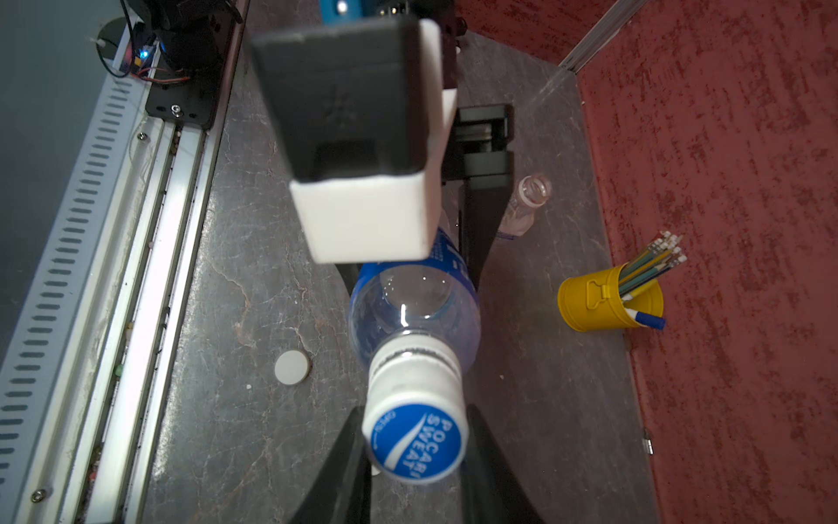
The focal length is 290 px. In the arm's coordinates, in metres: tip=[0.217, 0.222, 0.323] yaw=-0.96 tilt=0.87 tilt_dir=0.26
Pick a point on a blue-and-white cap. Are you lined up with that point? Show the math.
Blue-and-white cap: pixel (414, 426)
Where the gripper would land if lowered straight down: (415, 424)
Gap right in the image ≈ -0.009 m
Gap up in the image ≈ 0.004 m
Image right, in the arm's axes = (cos(yaw), sin(yaw)) = (cos(-0.96), sin(-0.96)) = (0.574, -0.819)
Image up, in the arm's axes = (-sin(yaw), cos(yaw)) = (0.819, 0.574)
Move = gap right * image right + gap up * image up = -0.009 * (0.574, -0.819) + 0.004 * (0.819, 0.574) = (-0.002, 0.010) m
Target = tip + move = (0.217, 0.222) + (-0.002, 0.010) = (0.215, 0.232) m
Length of the move = sqrt((-0.002)^2 + 0.010^2) = 0.010 m
Lined up (within 0.02 m)? 0.010 < 0.02, so yes
